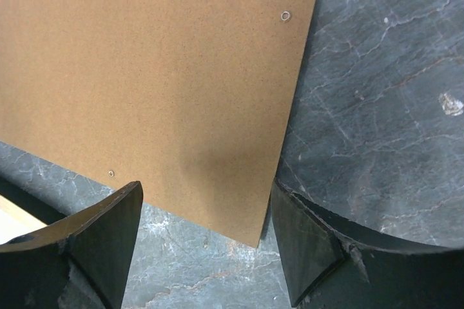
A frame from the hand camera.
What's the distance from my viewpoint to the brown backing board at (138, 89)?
The depth is 0.186 m.
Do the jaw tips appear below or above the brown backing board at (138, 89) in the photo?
In the photo, the jaw tips are below the brown backing board at (138, 89).
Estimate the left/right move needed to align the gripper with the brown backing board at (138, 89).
For the brown backing board at (138, 89): 0.045 m left.
